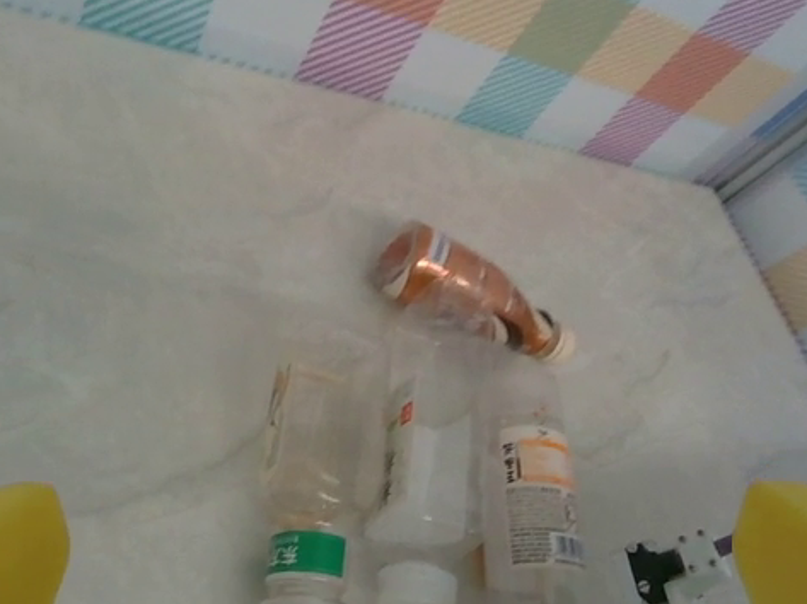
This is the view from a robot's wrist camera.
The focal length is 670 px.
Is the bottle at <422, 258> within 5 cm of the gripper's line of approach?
no
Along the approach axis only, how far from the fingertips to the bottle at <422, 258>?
It's 13.0 in.
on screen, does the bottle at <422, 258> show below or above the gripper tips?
In the camera image, the bottle at <422, 258> is above the gripper tips.
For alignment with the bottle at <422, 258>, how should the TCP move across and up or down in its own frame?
You'd move 0.7 in to the right and 4.6 in down.
